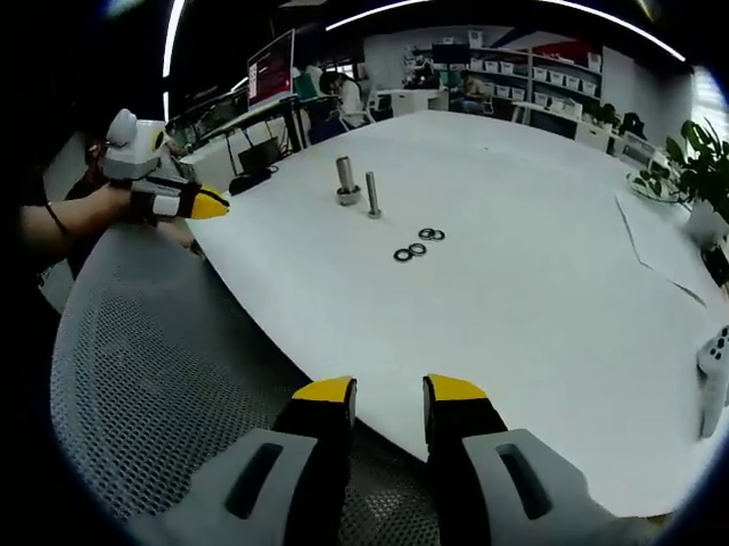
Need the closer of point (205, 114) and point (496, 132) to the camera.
Point (496, 132)
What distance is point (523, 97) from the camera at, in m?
3.255 metres
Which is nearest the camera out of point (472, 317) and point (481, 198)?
Point (472, 317)
